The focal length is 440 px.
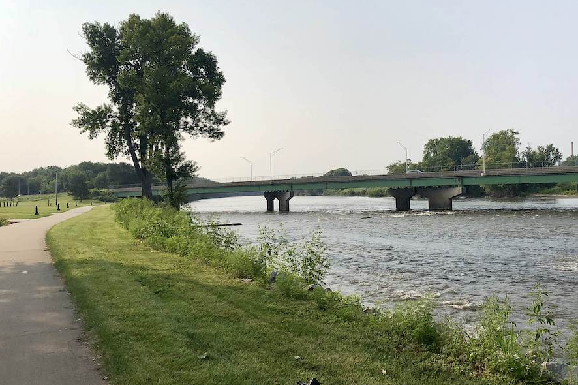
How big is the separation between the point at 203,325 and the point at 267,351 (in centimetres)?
154

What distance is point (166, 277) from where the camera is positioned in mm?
11460

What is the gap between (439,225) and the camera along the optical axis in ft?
136

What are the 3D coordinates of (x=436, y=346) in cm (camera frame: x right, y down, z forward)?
(266, 279, 791)

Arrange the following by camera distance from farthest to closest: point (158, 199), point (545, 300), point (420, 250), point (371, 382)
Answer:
point (158, 199)
point (420, 250)
point (545, 300)
point (371, 382)

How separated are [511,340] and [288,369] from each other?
158 inches

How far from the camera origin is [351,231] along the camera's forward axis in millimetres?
37162

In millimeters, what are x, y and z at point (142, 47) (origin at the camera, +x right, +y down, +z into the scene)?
(-13013, -12834, 38939)

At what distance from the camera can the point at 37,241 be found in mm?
19850

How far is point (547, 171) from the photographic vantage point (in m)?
63.8

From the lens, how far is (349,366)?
6.24 meters

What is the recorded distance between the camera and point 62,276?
11.8 m

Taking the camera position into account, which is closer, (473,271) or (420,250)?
(473,271)

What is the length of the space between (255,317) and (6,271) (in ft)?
28.1

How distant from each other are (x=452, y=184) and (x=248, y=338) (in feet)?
222

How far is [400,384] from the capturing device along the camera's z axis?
5895 millimetres

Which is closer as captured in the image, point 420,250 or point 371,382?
point 371,382

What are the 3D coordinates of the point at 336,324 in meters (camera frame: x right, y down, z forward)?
(0.92, 2.56, 8.49)

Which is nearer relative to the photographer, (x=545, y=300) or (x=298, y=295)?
(x=298, y=295)

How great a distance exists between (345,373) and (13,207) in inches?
3046

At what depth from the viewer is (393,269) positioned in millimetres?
18956

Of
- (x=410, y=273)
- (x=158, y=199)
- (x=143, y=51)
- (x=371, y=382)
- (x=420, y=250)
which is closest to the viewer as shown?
(x=371, y=382)

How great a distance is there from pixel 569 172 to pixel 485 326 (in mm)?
65194
